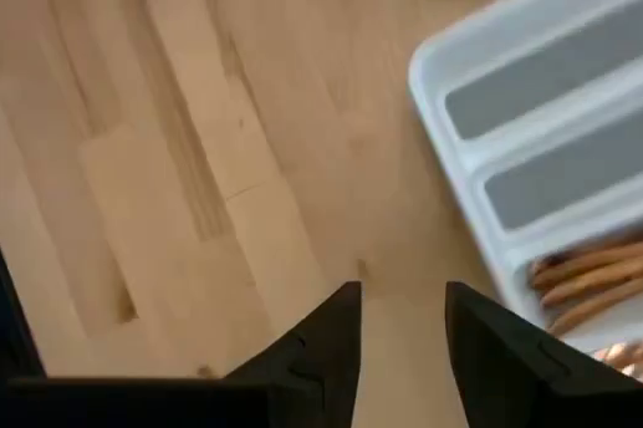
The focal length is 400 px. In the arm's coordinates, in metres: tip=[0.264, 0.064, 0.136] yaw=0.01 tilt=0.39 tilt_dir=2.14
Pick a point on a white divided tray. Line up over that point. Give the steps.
White divided tray: pixel (587, 97)
Where the gripper would land: (434, 250)
Error right in the picture ~ 0.084 m
Error up in the picture ~ 0.088 m
Picture right, in the arm's axes = (cos(yaw), sin(yaw)) = (cos(0.01), sin(0.01)) = (1.000, 0.010)
Picture up, in the arm's axes = (-sin(yaw), cos(yaw)) = (-0.010, 1.000)
Move = error right * picture right + error up * picture up = 0.084 * (1.000, 0.010) + 0.088 * (-0.010, 1.000) = (0.083, 0.089) m
New position = tip + move = (0.264, 0.064) + (0.083, 0.089) = (0.347, 0.153) m
Length of the move = sqrt(0.083**2 + 0.089**2) = 0.122 m
Already lined up (within 0.02 m)? 0.122 >= 0.02, so no
